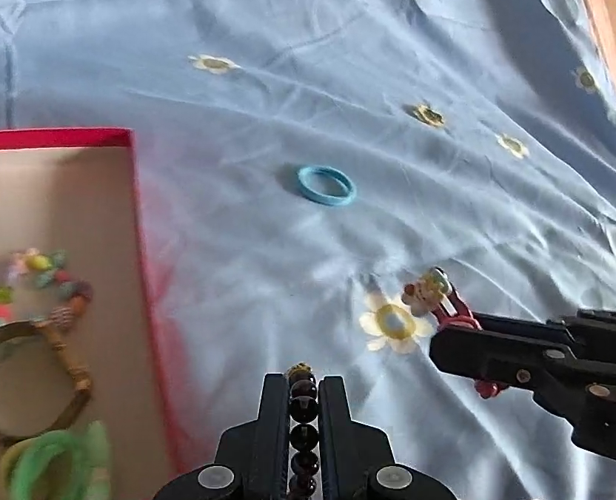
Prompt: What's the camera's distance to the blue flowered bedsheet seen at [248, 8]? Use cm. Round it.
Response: roughly 45 cm

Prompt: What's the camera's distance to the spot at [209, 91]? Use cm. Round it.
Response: roughly 37 cm

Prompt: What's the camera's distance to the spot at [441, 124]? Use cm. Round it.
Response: roughly 45 cm

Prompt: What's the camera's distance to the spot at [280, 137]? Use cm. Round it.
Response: roughly 33 cm

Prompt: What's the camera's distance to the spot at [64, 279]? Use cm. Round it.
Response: roughly 22 cm

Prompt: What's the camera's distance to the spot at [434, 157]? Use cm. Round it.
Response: roughly 38 cm

